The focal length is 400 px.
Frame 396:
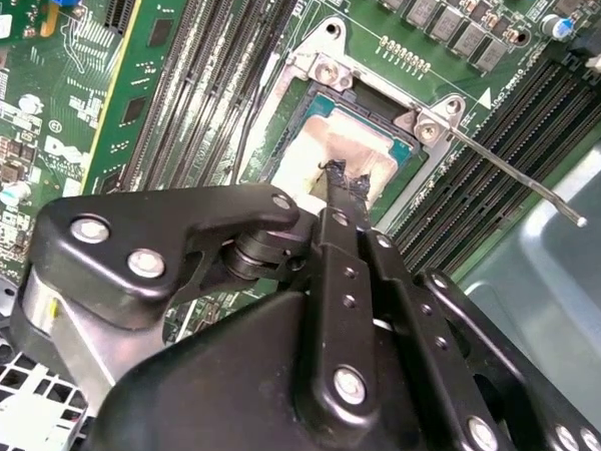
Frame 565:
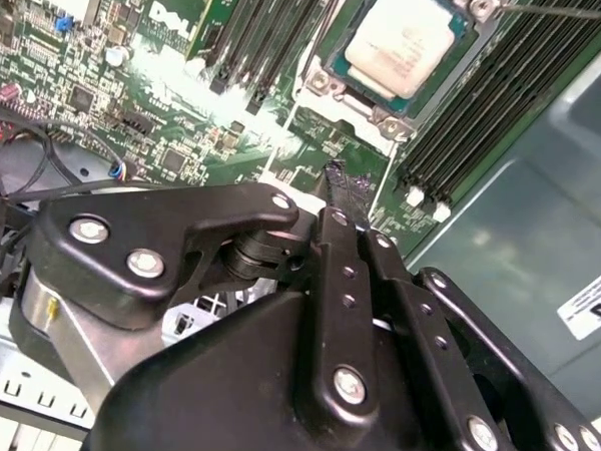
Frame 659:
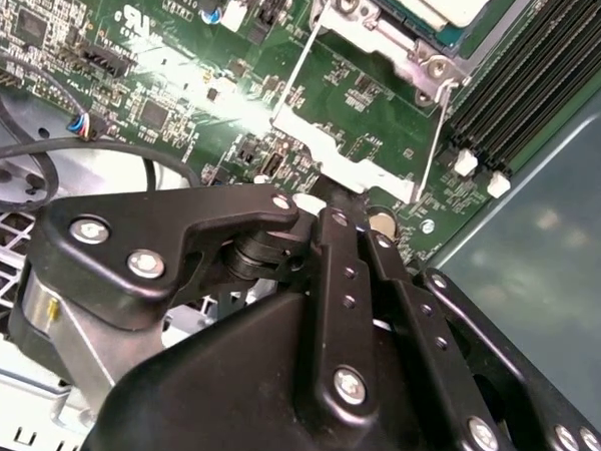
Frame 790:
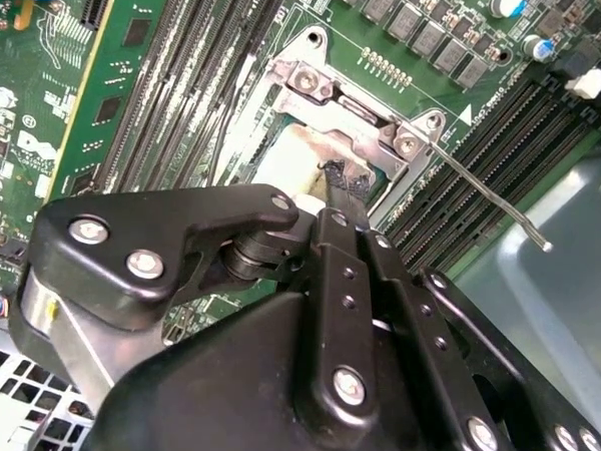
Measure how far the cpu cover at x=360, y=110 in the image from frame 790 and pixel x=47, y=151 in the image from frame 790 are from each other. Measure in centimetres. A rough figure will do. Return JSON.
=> {"result_cm": 13}
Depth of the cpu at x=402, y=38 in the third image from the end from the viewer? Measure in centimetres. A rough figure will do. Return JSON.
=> {"result_cm": 19}
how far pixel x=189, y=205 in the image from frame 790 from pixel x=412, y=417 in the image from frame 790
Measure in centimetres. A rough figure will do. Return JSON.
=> {"result_cm": 6}
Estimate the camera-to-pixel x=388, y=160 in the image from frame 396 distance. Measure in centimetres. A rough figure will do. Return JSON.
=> {"result_cm": 16}
